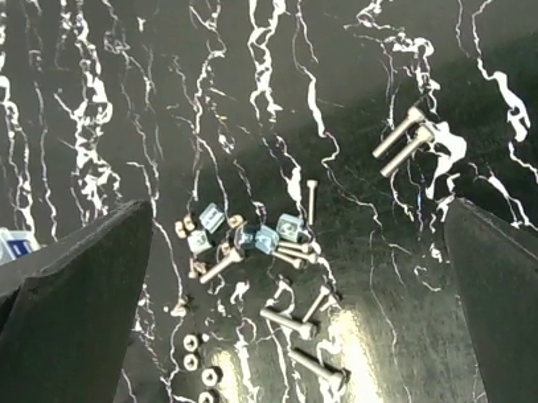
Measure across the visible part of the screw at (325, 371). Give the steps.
Physical size ≈ 4.6 cm
Edge pixels: (295, 349), (344, 385)
Size in the image = sqrt((344 - 295)^2 + (385 - 349)^2) = 61 px
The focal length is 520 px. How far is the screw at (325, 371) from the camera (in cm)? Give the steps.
Depth = focal length * physical size / size in the image = 520 * 4.6 / 61 = 39.2 cm
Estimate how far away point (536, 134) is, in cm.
35.3
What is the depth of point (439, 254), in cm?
37.1
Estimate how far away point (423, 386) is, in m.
0.36
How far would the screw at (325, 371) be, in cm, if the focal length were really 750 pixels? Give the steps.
Depth = focal length * physical size / size in the image = 750 * 4.6 / 61 = 56.6 cm
